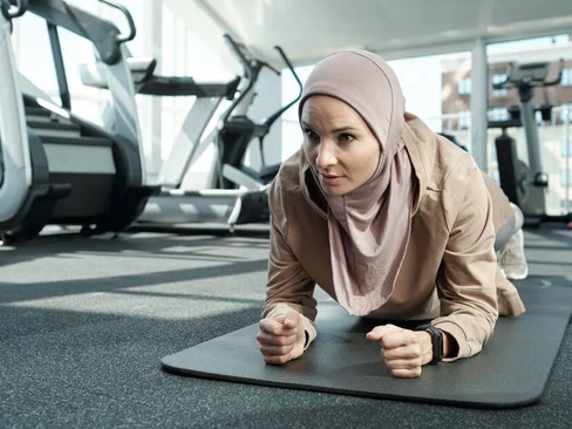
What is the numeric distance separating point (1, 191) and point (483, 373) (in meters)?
3.17

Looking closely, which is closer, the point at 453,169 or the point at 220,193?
the point at 453,169

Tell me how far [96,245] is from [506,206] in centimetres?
305

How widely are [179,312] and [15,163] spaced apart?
6.81 ft

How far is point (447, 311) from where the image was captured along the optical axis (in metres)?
1.32

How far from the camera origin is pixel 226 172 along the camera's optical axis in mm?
5392

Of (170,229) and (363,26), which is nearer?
(170,229)

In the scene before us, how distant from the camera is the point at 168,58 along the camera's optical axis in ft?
27.6

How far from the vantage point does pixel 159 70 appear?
307 inches

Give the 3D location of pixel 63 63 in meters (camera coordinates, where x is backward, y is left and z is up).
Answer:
(-4.62, 1.54, 1.05)

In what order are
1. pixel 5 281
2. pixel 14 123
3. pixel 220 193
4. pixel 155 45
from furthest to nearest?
pixel 155 45, pixel 220 193, pixel 14 123, pixel 5 281

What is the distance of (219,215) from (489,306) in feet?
12.6

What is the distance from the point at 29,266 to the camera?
3125 millimetres

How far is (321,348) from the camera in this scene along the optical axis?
1.40 m

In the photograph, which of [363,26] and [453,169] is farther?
[363,26]

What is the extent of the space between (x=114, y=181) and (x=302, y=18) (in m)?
4.42

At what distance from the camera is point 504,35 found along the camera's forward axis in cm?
758

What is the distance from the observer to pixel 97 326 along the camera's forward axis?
175cm

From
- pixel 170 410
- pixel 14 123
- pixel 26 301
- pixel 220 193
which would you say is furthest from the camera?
pixel 220 193

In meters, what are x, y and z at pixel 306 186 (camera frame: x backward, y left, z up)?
(-1.25, -0.04, 0.05)

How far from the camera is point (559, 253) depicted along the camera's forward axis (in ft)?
12.6

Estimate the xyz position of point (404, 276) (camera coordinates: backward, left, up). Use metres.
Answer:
(-1.35, -0.24, -0.13)

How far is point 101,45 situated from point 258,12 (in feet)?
13.5
